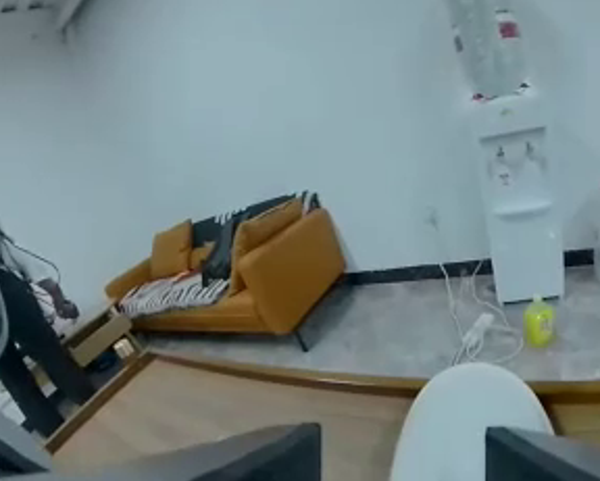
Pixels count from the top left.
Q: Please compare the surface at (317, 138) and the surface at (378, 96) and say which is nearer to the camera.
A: The surface at (378, 96)
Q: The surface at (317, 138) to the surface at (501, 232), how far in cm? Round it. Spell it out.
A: One hundred four centimetres
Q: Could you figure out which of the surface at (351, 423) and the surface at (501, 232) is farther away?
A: The surface at (501, 232)
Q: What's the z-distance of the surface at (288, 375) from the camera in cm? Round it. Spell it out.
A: Thirty-one centimetres
